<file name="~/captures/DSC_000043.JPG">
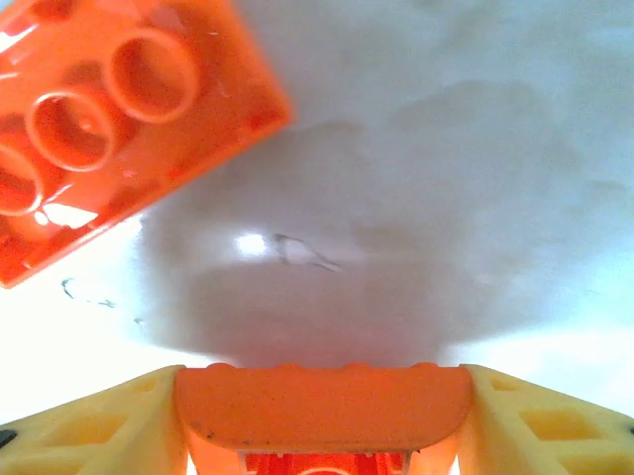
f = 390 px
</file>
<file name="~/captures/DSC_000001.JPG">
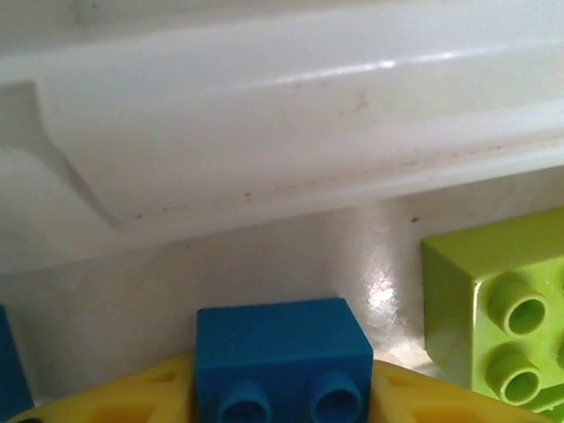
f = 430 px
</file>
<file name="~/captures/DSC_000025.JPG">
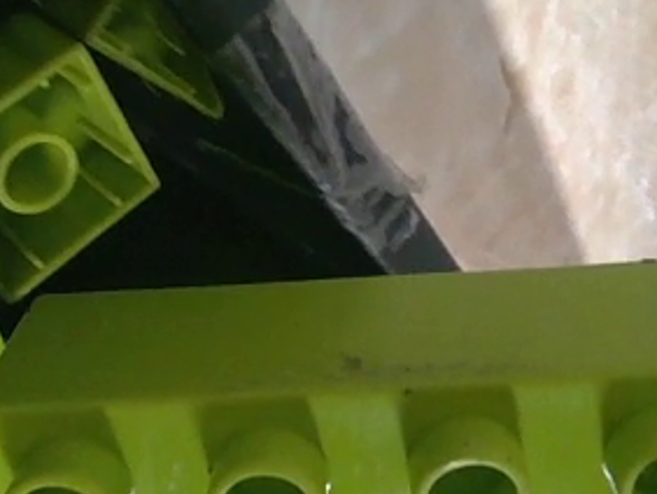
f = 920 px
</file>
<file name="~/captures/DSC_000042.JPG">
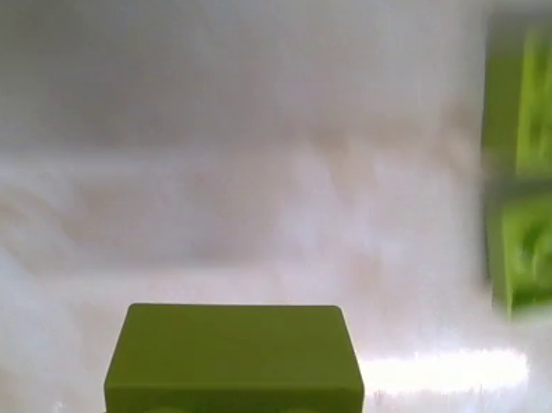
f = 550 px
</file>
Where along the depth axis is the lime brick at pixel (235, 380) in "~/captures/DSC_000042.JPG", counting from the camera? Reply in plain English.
Estimated at 0.066 m.

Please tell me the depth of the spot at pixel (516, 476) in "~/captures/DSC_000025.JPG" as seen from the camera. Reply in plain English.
That's 0.073 m.

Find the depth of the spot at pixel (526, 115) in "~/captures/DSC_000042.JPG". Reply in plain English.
The depth is 0.146 m.

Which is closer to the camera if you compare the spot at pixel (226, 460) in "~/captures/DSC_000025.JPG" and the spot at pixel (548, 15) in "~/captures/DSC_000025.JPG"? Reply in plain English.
the spot at pixel (226, 460) in "~/captures/DSC_000025.JPG"

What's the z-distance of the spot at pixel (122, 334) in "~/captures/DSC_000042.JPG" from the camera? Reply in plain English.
Roughly 0.075 m from the viewpoint.

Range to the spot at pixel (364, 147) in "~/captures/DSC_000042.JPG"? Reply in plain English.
About 0.162 m from the camera.

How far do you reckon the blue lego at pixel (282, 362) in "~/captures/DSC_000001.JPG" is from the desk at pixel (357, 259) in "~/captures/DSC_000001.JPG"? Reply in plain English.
It's about 0.029 m.

